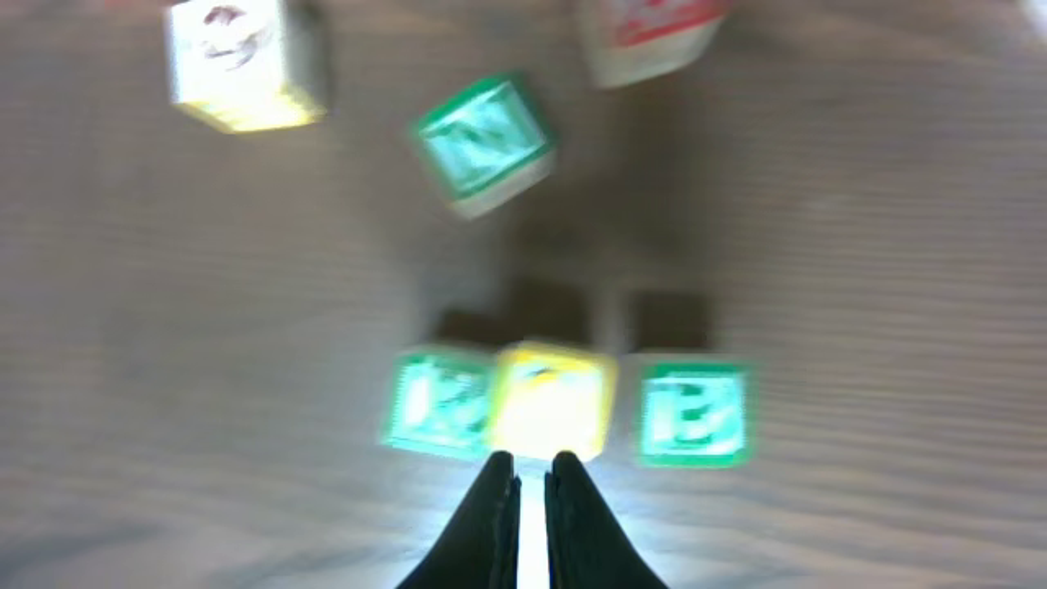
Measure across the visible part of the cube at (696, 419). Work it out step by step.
Actual size: about 3.2 cm
Endpoints: (696, 355), (696, 467)
Size in the image = 467 - 355 = 112 px
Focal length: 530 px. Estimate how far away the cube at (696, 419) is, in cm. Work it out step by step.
Depth = focal length * actual size / size in the image = 530 * 3.2 / 112 = 15.1 cm
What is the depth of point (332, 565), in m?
0.184
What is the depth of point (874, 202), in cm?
18.2
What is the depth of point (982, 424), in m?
0.180
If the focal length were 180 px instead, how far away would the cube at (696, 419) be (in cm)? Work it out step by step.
Depth = focal length * actual size / size in the image = 180 * 3.2 / 112 = 5.1 cm
